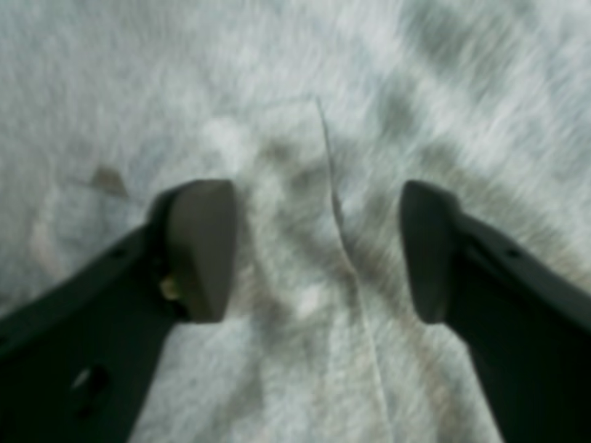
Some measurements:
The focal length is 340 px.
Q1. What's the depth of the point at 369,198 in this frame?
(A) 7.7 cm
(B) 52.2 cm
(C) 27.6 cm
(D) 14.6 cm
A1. (D) 14.6 cm

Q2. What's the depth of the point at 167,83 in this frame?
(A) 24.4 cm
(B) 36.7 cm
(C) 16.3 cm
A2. (C) 16.3 cm

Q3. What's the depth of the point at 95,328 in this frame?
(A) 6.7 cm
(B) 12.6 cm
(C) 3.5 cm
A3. (A) 6.7 cm

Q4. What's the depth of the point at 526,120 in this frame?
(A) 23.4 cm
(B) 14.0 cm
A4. (B) 14.0 cm

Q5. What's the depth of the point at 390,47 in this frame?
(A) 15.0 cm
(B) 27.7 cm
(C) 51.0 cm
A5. (A) 15.0 cm

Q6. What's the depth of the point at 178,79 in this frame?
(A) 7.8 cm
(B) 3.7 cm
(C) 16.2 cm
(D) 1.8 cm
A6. (C) 16.2 cm

